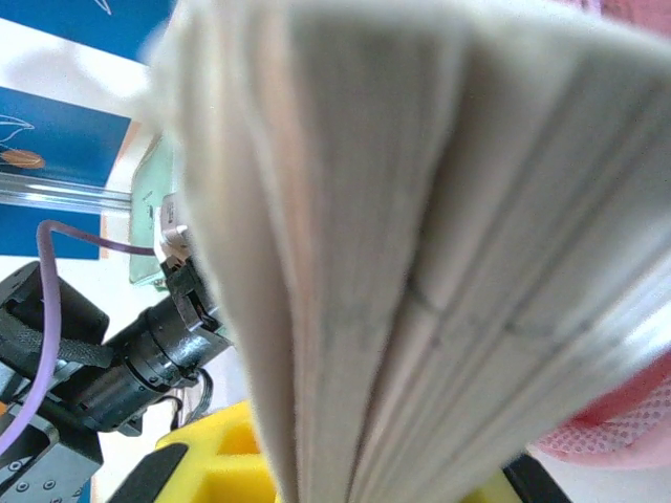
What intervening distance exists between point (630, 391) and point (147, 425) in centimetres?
79.1

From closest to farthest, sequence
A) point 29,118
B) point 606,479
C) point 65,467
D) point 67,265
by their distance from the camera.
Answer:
point 606,479 < point 65,467 < point 29,118 < point 67,265

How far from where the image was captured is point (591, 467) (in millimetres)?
206

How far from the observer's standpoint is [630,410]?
0.636ft

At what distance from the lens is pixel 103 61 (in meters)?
0.52

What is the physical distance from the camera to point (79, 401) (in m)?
0.27

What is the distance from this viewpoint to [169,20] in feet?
1.58

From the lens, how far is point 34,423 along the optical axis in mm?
251

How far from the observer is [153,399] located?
0.29 metres

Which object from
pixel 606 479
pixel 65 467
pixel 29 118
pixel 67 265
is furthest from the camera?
pixel 67 265

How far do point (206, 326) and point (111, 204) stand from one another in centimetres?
70.7

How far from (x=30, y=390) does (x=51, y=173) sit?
64.4cm

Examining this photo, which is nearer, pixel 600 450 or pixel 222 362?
pixel 600 450

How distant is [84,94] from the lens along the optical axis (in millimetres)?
574

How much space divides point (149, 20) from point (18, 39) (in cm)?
15.4

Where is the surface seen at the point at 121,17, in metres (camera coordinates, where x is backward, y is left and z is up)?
(-0.469, 0.244, 0.270)

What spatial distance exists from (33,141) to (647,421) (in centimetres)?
81.9

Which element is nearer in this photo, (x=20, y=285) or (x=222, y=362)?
(x=20, y=285)

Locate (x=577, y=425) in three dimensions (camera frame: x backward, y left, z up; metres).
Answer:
(-0.211, -0.126, -0.091)

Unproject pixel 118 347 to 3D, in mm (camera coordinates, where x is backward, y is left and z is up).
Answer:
(-280, 147, -66)

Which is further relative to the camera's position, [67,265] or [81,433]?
[67,265]

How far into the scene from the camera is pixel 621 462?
196mm

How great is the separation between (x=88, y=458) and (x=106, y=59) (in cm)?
47.9
